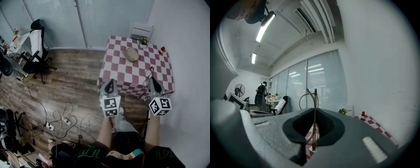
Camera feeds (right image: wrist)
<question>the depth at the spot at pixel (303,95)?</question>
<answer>1.48 meters</answer>
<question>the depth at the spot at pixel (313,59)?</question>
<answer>1.52 meters</answer>
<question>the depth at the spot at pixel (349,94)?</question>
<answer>0.93 meters</answer>
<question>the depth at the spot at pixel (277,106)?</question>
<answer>1.24 meters</answer>
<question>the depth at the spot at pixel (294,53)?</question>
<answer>2.06 meters</answer>
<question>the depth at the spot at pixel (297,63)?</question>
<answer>1.84 meters</answer>
